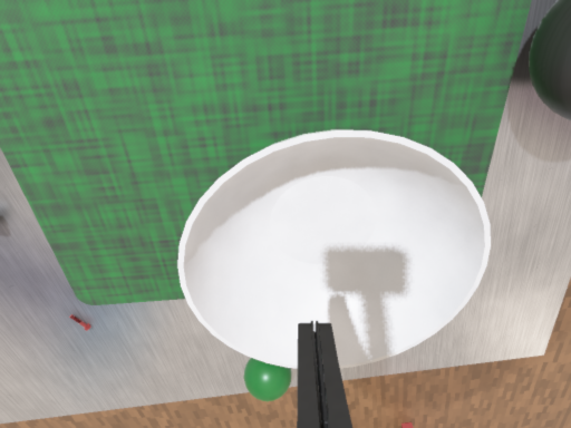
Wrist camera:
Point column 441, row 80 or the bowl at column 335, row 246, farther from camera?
The bowl at column 335, row 246.

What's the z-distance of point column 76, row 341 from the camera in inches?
Approx. 13 inches.

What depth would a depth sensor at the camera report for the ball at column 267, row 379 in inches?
Approx. 12 inches.

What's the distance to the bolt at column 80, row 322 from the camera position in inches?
Approx. 12 inches.

